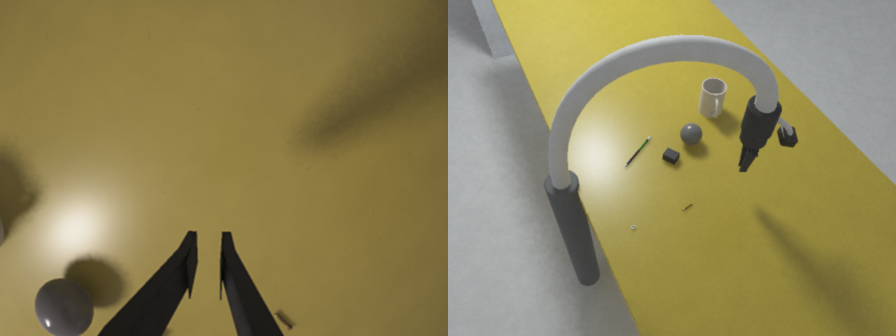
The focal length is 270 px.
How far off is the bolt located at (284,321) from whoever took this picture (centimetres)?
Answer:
The depth at the bolt located at (284,321) is 24.7 centimeters.
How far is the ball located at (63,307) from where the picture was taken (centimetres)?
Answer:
Seen from the camera, the ball located at (63,307) lies at a depth of 19.8 centimeters.
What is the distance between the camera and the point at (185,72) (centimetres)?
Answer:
Relative to the camera, the point at (185,72) sits at a depth of 20.5 centimeters.
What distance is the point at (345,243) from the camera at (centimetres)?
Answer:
The point at (345,243) has a depth from the camera of 23.2 centimeters.
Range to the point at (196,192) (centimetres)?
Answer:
The photo places the point at (196,192) at a depth of 22.5 centimeters.
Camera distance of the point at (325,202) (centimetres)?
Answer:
The point at (325,202) is at a depth of 22.4 centimeters.
